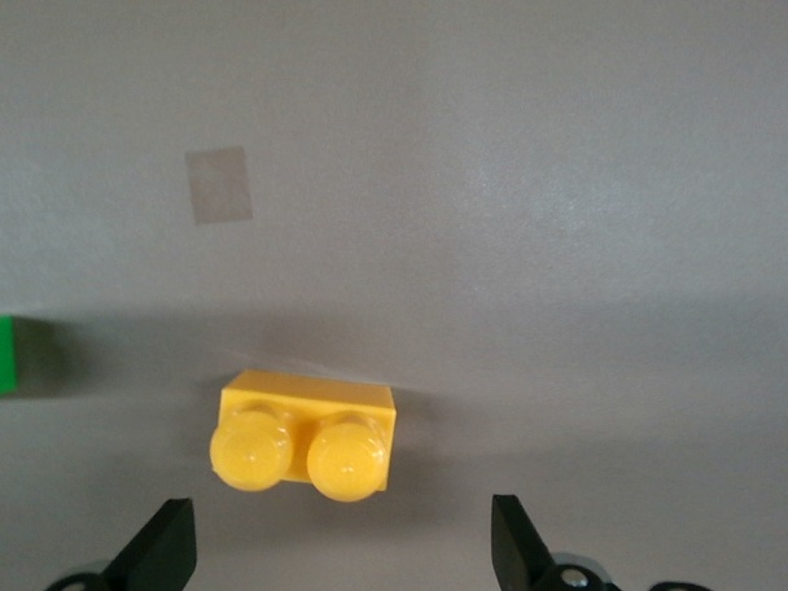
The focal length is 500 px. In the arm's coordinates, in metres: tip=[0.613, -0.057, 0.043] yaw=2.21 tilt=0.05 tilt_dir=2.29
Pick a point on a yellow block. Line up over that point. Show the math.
Yellow block: at (306, 447)
Going straight down, the gripper lands at: (345, 504)
Offset right in the image: about -0.014 m
Offset up in the image: about 0.015 m
Image right, in the arm's axes = (cos(yaw), sin(yaw)) = (cos(2.21), sin(2.21)) = (-0.597, 0.803)
Image up, in the arm's axes = (-sin(yaw), cos(yaw)) = (-0.803, -0.597)
Move = offset right * image right + offset up * image up = -0.014 * (-0.597, 0.803) + 0.015 * (-0.803, -0.597) = (-0.004, -0.020) m
New position = tip + move = (0.613, -0.057) + (-0.004, -0.020) = (0.609, -0.077) m
Distance to move = sqrt((-0.004)^2 + (-0.020)^2) = 0.02040 m
Lined up before moving (within 0.02 m)? 0.02040 >= 0.02, so no
